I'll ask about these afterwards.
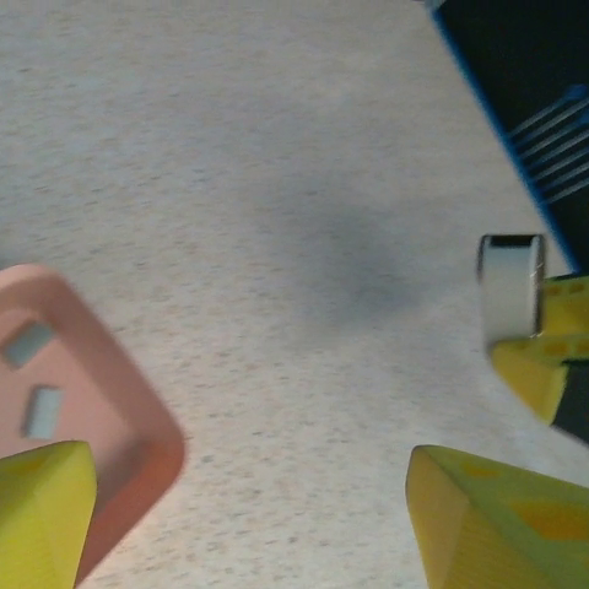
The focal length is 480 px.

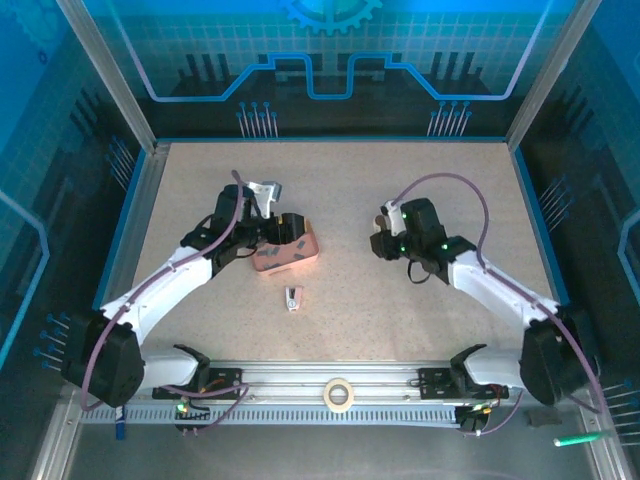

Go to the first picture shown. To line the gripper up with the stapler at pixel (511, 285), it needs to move 121 mm to the right.
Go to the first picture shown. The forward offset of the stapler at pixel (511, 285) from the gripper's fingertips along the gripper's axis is 133 mm.
